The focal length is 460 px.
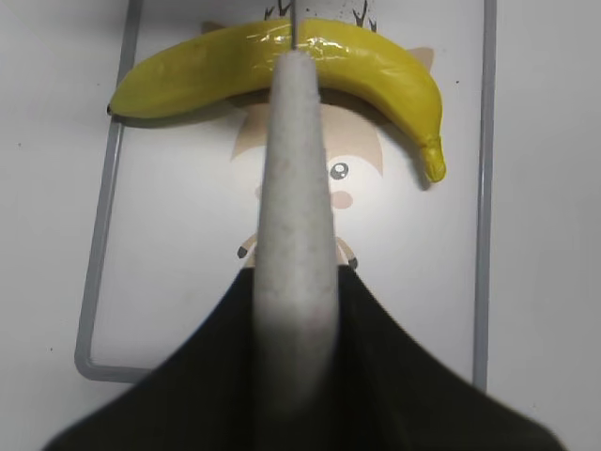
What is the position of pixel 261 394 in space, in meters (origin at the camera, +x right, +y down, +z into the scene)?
(-0.007, 0.033, 0.083)

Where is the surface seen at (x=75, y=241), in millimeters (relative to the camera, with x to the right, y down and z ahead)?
(-127, 19, 260)

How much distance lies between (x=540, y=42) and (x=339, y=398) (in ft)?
0.898

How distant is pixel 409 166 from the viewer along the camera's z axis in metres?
0.270

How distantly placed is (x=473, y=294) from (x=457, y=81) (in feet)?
0.412

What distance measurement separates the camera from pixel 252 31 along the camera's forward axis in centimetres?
24.3

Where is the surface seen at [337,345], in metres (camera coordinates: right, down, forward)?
(0.007, 0.026, 0.088)

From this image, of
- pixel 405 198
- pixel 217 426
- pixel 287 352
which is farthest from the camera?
pixel 405 198

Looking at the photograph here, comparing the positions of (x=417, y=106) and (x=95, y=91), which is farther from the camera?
(x=95, y=91)

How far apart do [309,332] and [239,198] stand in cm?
18.5

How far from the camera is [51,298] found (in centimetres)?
25.6

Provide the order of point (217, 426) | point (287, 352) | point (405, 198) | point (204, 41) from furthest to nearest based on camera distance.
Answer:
point (405, 198), point (204, 41), point (287, 352), point (217, 426)

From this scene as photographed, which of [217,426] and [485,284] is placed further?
[485,284]

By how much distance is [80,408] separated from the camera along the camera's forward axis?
25.1 cm

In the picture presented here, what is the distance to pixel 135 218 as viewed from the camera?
26.0 centimetres

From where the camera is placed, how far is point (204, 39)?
244mm

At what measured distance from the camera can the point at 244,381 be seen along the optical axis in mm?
82

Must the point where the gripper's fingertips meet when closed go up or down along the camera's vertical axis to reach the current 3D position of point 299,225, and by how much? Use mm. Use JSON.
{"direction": "up", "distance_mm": 22}

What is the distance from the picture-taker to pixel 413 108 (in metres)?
0.246

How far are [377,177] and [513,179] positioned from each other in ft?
0.261

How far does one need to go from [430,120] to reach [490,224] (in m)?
0.072

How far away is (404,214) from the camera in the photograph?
0.266m

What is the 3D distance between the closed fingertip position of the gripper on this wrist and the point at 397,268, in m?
0.152

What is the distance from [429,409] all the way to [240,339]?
36 mm

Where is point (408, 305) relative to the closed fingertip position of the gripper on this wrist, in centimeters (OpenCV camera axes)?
(6.1, 3.0, 13.9)

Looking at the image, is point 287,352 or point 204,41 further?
point 204,41

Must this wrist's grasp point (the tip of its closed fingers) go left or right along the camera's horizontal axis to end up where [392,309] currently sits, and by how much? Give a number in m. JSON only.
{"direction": "right", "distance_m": 0.052}
